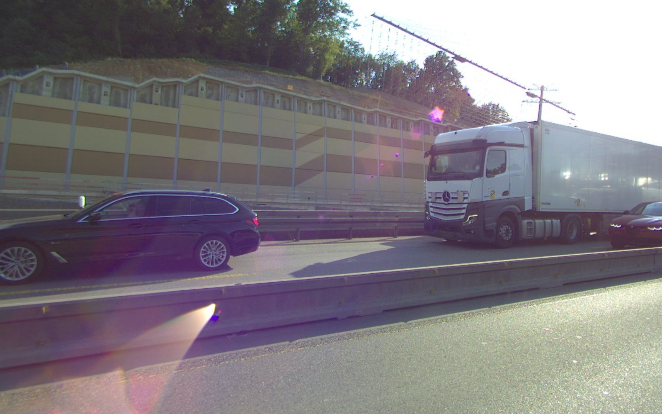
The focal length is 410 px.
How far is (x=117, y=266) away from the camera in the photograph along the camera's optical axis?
7.76 meters

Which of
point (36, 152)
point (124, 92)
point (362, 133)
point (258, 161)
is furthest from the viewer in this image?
point (362, 133)

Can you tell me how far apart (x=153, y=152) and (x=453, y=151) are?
1554 inches

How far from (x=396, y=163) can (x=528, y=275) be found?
59.6 meters

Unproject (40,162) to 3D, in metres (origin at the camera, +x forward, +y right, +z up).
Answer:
(39.94, -27.86, 4.09)

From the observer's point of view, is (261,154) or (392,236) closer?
(392,236)

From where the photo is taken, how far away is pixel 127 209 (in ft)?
26.8

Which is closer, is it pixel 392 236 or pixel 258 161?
pixel 392 236

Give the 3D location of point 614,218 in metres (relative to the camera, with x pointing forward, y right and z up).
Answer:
(13.22, 9.38, -0.36)

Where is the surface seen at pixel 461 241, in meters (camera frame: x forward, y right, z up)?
(13.13, 4.24, -1.07)

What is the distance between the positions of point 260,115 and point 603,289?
49802mm

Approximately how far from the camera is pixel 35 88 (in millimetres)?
41005

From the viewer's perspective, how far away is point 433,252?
10.7 meters

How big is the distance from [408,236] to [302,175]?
137 ft

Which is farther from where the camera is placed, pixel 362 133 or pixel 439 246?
pixel 362 133

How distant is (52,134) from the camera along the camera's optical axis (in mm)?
40717

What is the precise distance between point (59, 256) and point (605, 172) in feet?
57.7

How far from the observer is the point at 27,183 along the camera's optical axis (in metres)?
5.17

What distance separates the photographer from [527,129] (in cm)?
1308

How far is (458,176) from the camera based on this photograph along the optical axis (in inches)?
479

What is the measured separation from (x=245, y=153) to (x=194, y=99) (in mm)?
8500

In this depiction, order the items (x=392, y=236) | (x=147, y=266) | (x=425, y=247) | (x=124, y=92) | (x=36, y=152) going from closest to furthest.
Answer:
(x=147, y=266) → (x=425, y=247) → (x=392, y=236) → (x=36, y=152) → (x=124, y=92)

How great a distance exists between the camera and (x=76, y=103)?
42.0m
